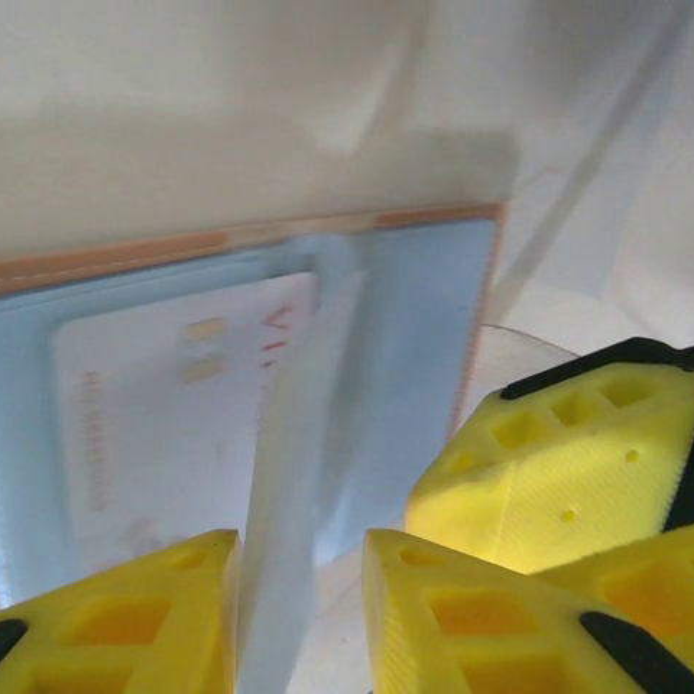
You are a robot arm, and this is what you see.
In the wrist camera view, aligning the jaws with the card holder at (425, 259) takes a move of 3 centimetres to the right and 3 centimetres up.
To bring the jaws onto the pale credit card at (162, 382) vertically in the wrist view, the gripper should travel 2 centimetres up.
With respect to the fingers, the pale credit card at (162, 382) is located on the left.
